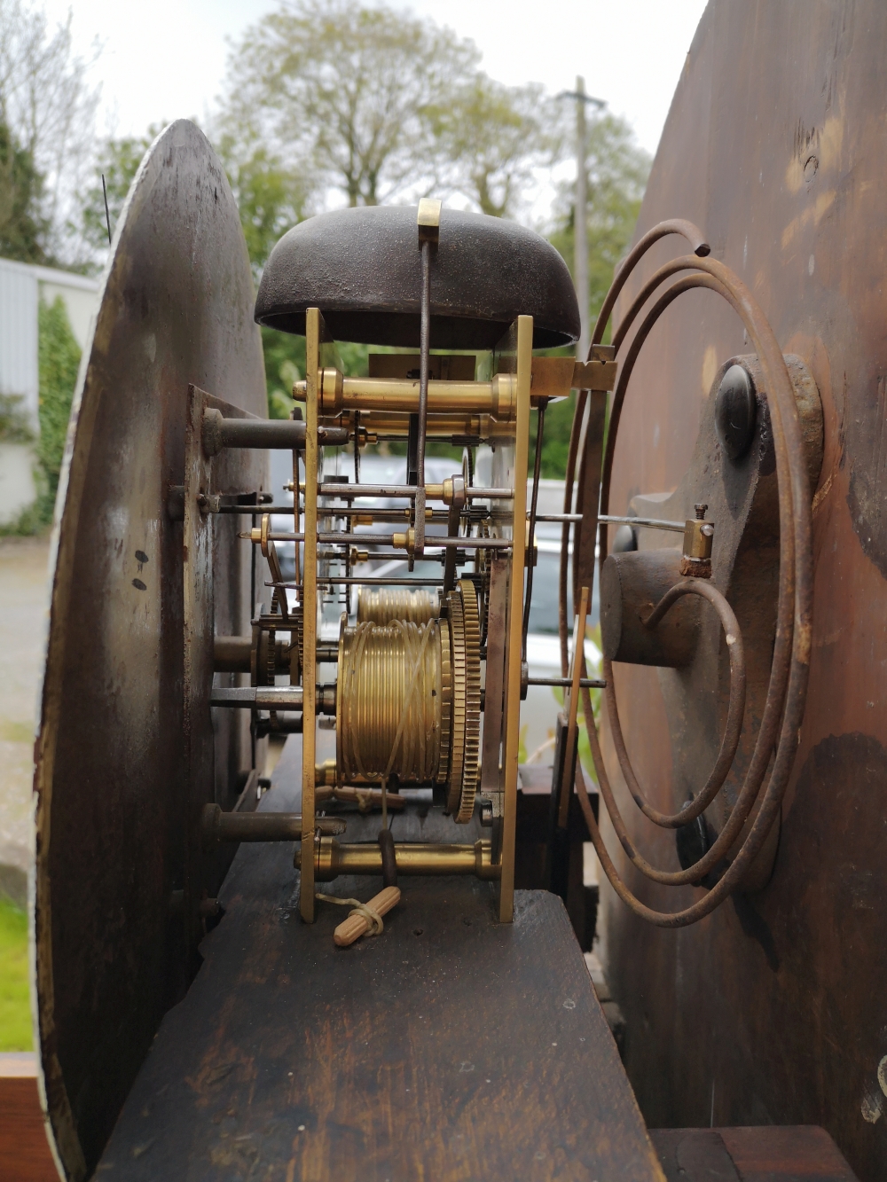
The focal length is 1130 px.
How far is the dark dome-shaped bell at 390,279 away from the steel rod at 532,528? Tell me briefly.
0.108 m or so.
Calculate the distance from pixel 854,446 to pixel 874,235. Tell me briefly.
Roughly 0.060 m.
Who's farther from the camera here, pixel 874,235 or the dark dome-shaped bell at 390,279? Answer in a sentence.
The dark dome-shaped bell at 390,279 is the more distant one.
